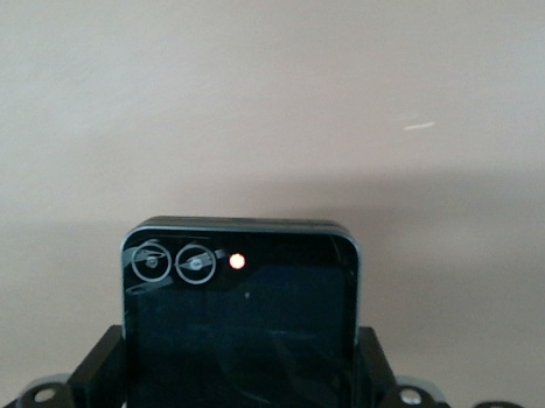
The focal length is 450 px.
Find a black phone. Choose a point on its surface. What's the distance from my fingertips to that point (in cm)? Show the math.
Where the fingertips would meet: pixel (244, 345), depth ≈ 16.4 cm
Black phone: pixel (242, 304), depth ≈ 13.8 cm
Ahead = object depth − fingertip depth = 13.8 − 16.4 = -2.6 cm
Right of the fingertips ≈ 0.1 cm
Down from the fingertips ≈ -2.2 cm
Total distance = √(ahead² + right² + down²) = √((-2.6)² + 0.1² + (-2.2)²) = 3.4 cm
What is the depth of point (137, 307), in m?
0.14
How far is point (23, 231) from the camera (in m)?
0.27
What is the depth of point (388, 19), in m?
0.26
